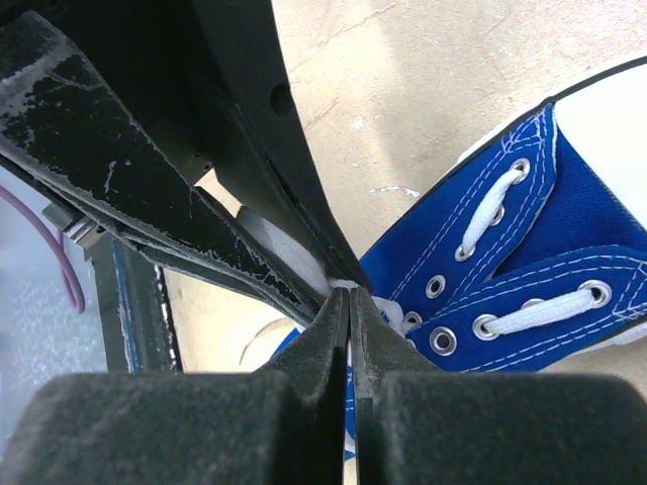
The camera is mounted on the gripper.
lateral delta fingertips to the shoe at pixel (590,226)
2.9 in right

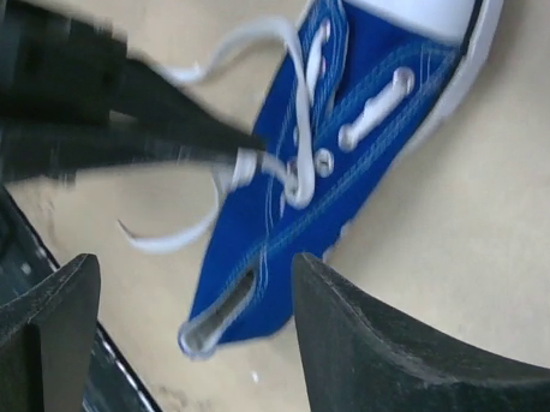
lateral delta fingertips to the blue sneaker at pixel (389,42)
3.4 in right

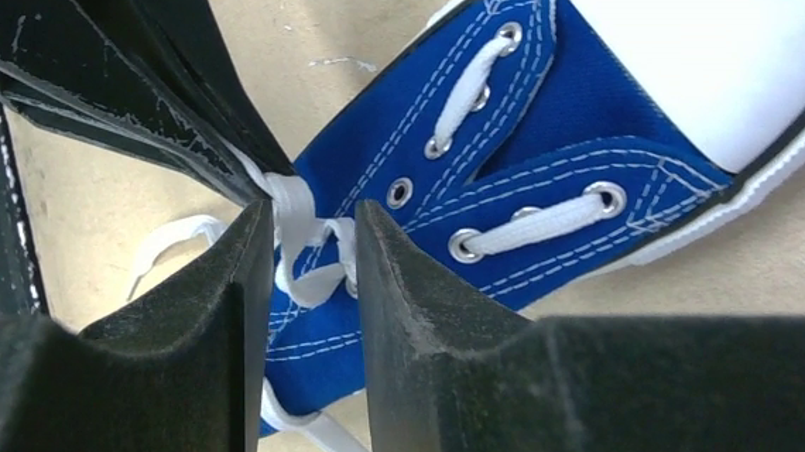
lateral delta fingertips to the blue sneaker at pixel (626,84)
2.8 in right

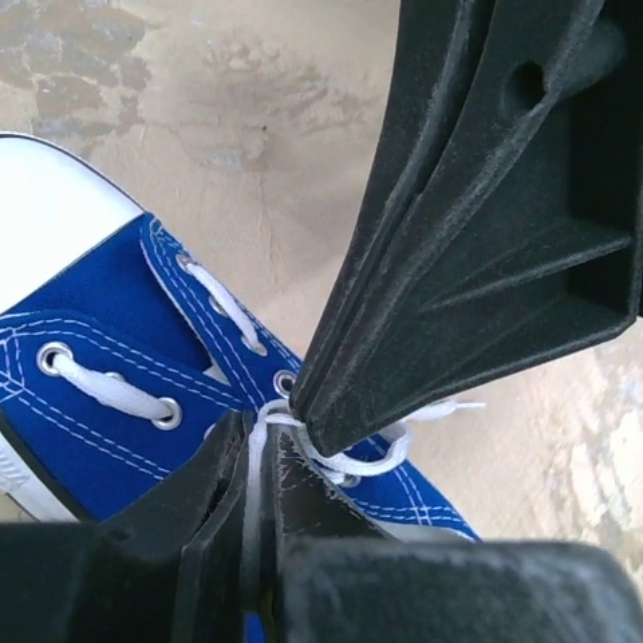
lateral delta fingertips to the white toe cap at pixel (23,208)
2.7 in left

